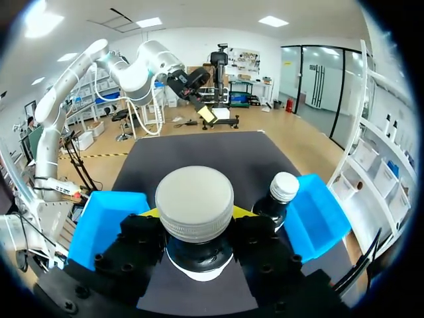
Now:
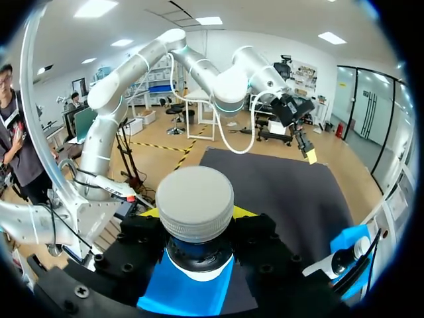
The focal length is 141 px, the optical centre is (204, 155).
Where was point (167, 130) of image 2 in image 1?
[116, 137]
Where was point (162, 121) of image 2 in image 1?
[111, 130]
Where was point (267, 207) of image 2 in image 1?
hidden
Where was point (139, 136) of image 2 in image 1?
[91, 149]
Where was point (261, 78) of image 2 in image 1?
[155, 63]
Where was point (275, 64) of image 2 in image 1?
[212, 54]
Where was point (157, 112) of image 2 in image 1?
[105, 122]
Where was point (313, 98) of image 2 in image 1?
[258, 80]
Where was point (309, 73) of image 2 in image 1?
[251, 58]
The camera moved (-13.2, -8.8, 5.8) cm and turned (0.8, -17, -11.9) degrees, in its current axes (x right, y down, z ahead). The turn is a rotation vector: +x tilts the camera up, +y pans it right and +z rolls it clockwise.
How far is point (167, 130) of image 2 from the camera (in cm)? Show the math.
Match in image 1: (116, 137)
Lens distortion: too large to triangulate
Depth by eye: about 261.5 cm
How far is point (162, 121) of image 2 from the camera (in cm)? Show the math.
Match in image 1: (111, 130)
Lens distortion: too large to triangulate
Depth by eye: about 300.4 cm
